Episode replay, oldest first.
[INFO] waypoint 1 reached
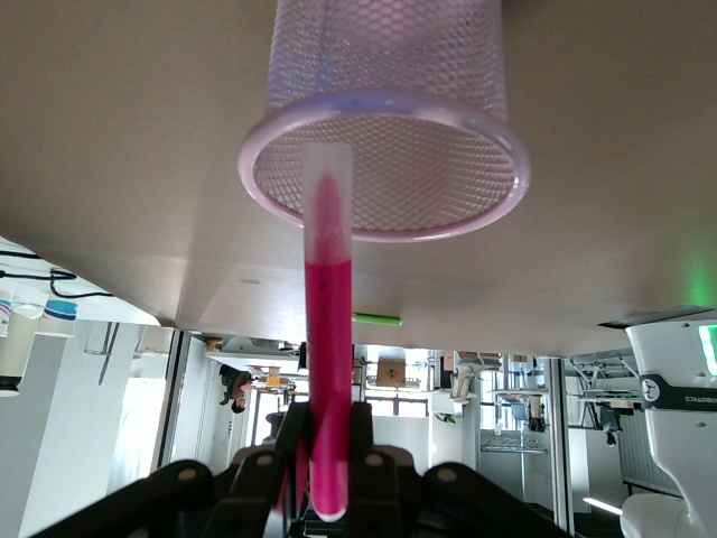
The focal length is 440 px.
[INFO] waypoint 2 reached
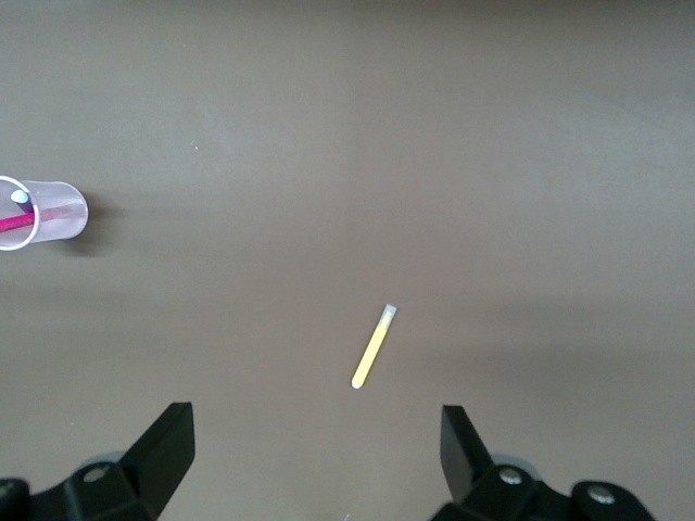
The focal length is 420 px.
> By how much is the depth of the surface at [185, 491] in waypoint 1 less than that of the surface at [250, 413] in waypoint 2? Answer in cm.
51.4cm
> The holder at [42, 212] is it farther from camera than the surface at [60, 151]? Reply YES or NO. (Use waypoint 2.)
NO
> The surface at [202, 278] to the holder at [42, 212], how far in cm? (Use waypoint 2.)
20.3cm
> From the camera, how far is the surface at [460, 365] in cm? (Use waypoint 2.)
59.4cm
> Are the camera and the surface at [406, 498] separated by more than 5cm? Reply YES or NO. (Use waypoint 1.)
YES
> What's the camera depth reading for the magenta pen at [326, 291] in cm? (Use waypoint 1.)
13.1cm
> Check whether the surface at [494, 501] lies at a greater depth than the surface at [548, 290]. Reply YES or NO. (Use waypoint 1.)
NO
